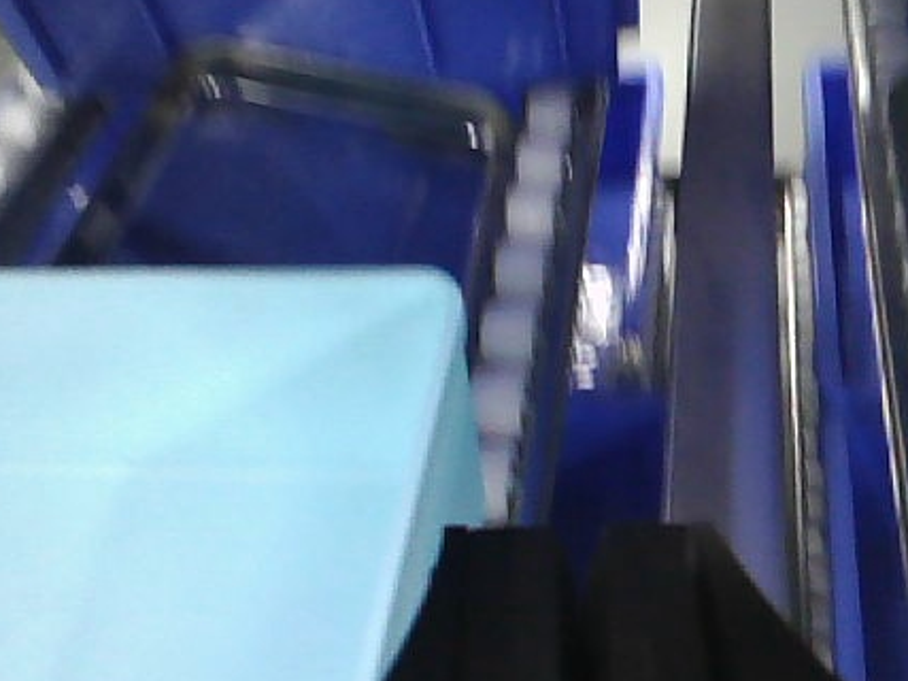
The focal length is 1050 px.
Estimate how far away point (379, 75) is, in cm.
51.7
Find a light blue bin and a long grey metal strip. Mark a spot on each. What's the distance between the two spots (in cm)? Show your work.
Light blue bin: pixel (177, 486), depth ≈ 37.0 cm
Long grey metal strip: pixel (726, 454), depth ≈ 36.2 cm
Offset in the image plane ≈ 19.1 cm
Depth offset = 37.0 − 36.2 = 0.8 cm
Straight-line distance = √(offset in the image plane² + depth offset²) = √(19.1² + 0.8²) = 19.1 cm
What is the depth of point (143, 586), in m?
0.345
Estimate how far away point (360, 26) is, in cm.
49.7
